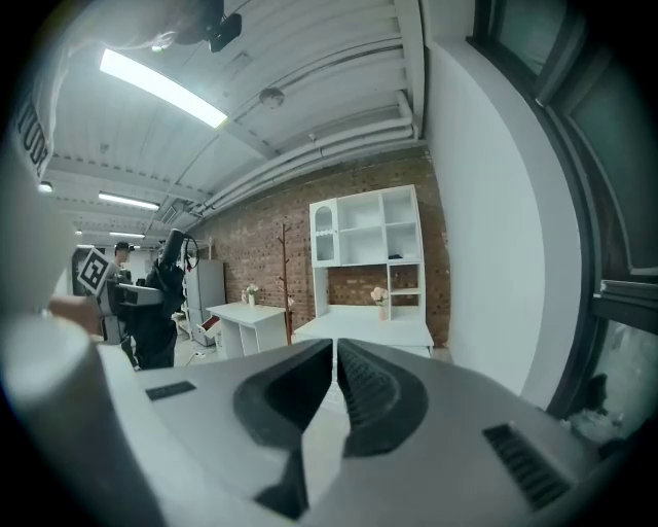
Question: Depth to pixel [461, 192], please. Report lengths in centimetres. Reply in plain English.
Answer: Relative to the camera, pixel [461, 192] sits at a depth of 89.9 centimetres.

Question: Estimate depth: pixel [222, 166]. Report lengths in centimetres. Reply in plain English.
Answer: Looking through the camera, pixel [222, 166] is about 199.3 centimetres away.

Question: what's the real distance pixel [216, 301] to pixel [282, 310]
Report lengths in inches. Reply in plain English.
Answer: The real-world distance between pixel [216, 301] and pixel [282, 310] is approximately 61.0 inches.

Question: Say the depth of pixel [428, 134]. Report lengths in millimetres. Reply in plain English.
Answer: Looking through the camera, pixel [428, 134] is about 1237 millimetres away.

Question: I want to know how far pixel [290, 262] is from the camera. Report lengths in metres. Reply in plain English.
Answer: From where the picture was taken, pixel [290, 262] is about 2.050 metres away.

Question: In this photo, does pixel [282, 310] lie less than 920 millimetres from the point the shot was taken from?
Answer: Nope.

